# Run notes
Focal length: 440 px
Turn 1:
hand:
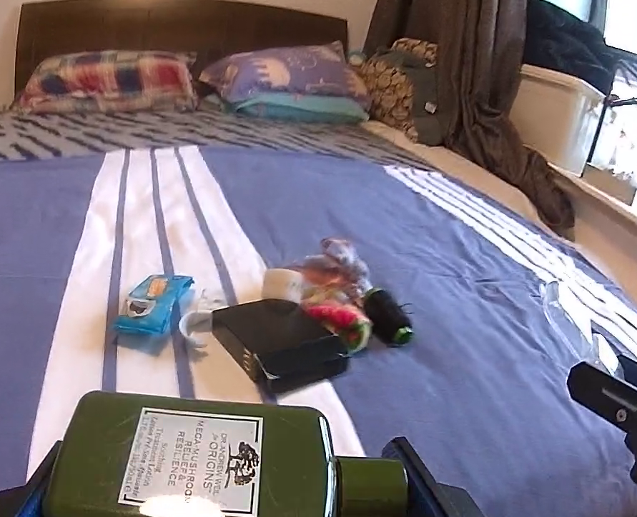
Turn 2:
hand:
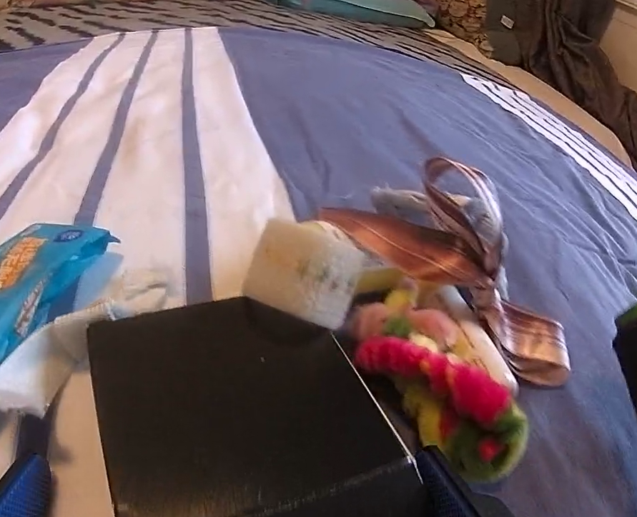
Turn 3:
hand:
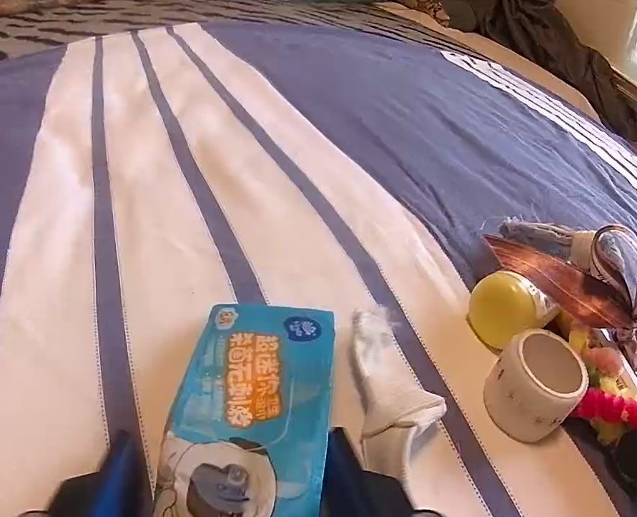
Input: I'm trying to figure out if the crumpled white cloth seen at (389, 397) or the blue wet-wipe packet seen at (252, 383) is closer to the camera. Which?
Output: The blue wet-wipe packet.
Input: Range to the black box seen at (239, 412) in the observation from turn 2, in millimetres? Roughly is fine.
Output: 96 millimetres.
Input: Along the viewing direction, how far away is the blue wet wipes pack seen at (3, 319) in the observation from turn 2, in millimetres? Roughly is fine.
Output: 106 millimetres.
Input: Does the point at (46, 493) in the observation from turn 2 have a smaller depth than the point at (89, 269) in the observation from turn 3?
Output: Yes.
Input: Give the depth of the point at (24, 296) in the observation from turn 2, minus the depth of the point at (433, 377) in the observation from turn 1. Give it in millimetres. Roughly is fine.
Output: -216 millimetres.
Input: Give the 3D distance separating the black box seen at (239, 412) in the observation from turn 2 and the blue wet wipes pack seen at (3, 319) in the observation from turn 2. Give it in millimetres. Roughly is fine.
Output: 78 millimetres.
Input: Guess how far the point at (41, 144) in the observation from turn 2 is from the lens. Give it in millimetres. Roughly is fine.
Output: 252 millimetres.
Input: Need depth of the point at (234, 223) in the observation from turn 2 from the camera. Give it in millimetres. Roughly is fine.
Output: 200 millimetres.
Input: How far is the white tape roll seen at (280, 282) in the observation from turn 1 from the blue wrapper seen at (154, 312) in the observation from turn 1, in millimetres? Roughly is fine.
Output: 103 millimetres.
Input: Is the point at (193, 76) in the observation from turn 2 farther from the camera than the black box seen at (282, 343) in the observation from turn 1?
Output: Yes.
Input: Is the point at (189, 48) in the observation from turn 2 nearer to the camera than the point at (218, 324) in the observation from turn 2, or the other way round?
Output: The point at (218, 324) in the observation from turn 2.
